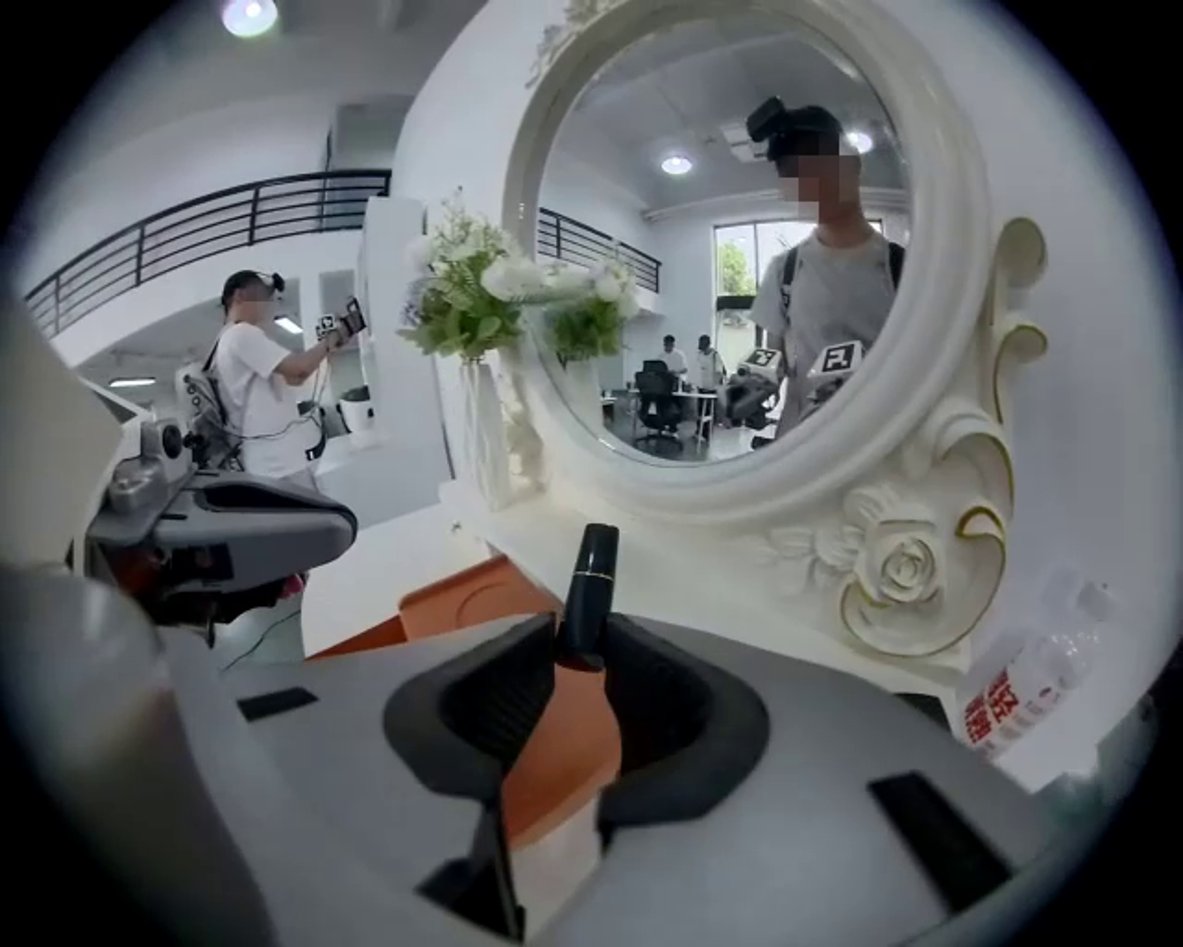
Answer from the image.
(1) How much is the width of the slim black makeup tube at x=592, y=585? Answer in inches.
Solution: 0.8 in
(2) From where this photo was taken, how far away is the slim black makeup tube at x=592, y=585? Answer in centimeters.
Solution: 12.3 cm
